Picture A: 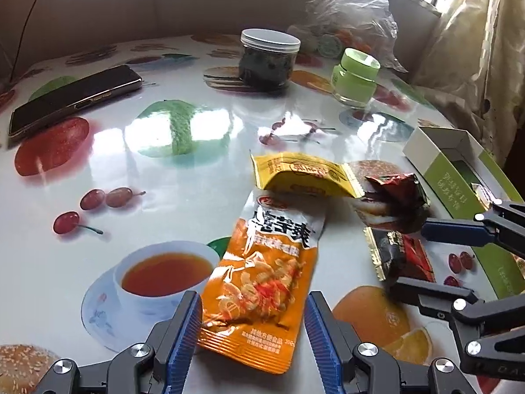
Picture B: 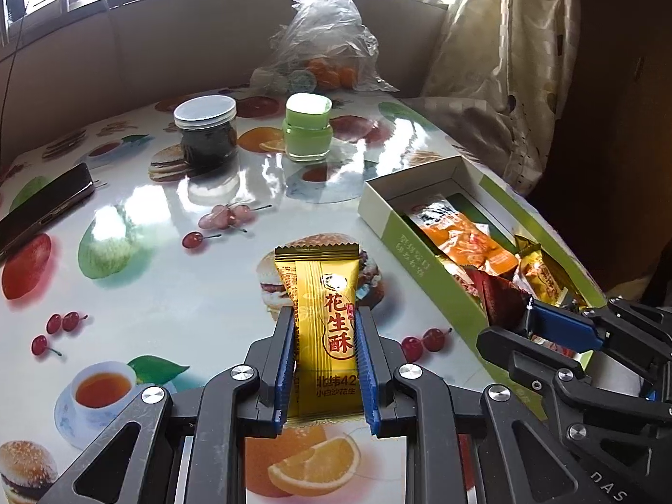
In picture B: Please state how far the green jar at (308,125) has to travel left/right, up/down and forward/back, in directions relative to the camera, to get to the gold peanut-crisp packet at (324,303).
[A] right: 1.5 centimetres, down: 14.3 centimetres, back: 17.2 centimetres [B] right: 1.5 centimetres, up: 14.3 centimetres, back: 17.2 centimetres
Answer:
A
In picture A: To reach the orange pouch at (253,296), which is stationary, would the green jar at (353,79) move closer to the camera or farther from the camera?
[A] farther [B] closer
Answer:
B
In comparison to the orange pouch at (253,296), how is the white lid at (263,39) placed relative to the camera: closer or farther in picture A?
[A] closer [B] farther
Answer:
B
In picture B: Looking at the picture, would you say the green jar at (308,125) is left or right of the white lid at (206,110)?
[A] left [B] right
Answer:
B
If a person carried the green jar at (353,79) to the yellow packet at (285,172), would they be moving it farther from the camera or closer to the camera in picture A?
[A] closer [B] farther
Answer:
A
